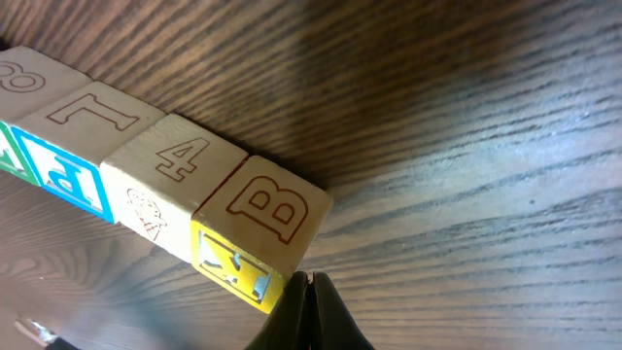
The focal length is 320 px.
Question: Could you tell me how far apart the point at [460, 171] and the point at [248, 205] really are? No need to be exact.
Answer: 2 inches

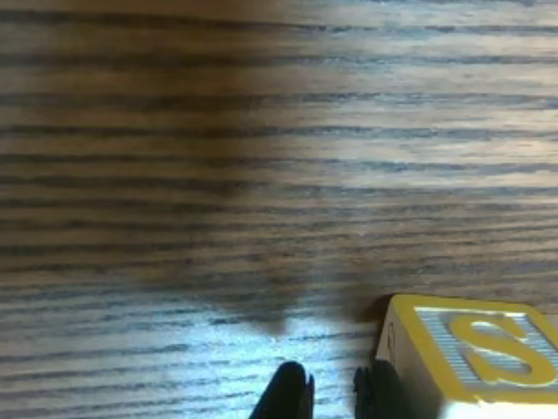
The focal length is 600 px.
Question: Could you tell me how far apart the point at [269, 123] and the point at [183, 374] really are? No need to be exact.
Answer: 2 inches

